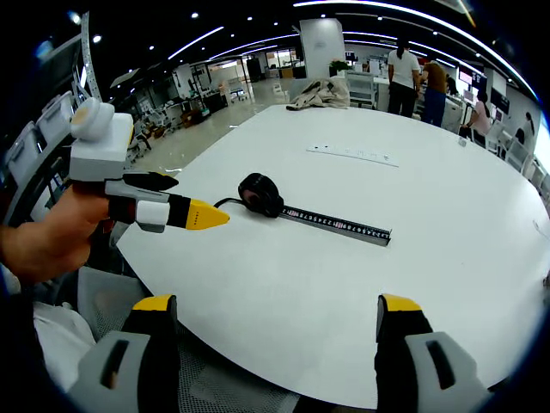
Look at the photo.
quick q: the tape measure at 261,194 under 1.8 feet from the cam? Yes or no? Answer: yes
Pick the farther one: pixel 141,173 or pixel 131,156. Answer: pixel 131,156
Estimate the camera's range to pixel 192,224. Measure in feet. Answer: approximately 0.5 feet
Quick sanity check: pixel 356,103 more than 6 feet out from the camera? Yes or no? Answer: yes
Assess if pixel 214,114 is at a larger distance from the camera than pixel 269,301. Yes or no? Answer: yes
